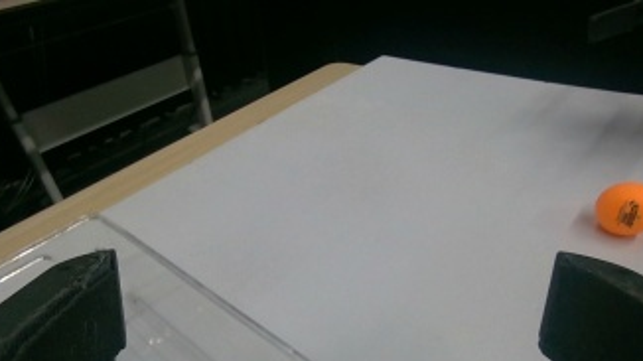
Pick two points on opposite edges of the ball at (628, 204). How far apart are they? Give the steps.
Physical size ≈ 4.1 cm
Opposite edges: (628, 182), (628, 237)
Size in the image = 237 - 182 = 55 px
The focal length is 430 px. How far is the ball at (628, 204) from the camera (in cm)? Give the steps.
Depth = focal length × physical size / size in the image = 430 × 4.1 / 55 = 32.1 cm
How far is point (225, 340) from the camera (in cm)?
28.5
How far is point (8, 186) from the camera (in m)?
1.713
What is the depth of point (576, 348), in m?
0.079
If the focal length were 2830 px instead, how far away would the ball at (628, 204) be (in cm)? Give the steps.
Depth = focal length × physical size / size in the image = 2830 × 4.1 / 55 = 211.0 cm
